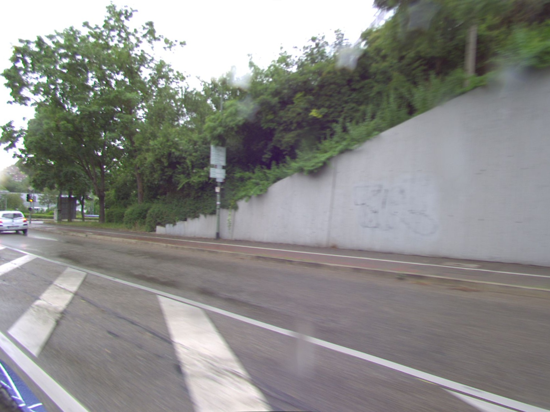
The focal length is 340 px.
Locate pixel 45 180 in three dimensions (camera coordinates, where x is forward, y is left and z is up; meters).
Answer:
(31.14, 20.69, 2.21)

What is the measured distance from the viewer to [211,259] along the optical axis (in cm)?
1060

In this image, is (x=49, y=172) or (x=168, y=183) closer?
(x=168, y=183)

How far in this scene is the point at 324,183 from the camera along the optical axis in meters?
11.8

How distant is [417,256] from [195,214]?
10864mm

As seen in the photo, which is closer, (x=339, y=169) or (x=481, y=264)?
(x=481, y=264)

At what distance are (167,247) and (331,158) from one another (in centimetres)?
702

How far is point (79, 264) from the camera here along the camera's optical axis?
394 inches

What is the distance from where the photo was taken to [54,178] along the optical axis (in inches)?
1262

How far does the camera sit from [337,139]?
13.7 m

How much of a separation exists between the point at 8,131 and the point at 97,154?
5.85m

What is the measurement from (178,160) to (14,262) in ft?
25.7

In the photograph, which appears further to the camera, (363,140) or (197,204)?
(197,204)

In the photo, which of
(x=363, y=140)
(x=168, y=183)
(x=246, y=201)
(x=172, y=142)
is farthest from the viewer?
(x=168, y=183)

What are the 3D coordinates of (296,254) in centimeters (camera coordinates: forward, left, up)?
(1033, -64, -143)

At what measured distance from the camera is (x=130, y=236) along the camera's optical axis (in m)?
19.2

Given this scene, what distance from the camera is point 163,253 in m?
12.5

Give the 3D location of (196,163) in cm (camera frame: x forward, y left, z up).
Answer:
(1610, 367, 195)

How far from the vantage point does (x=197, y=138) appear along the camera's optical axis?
16.7 metres

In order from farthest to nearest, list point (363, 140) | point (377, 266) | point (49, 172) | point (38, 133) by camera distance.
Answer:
1. point (49, 172)
2. point (38, 133)
3. point (363, 140)
4. point (377, 266)

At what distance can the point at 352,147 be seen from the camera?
1128cm

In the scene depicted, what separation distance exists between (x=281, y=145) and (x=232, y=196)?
3163 millimetres

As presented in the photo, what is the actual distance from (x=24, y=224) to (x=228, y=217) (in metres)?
15.3
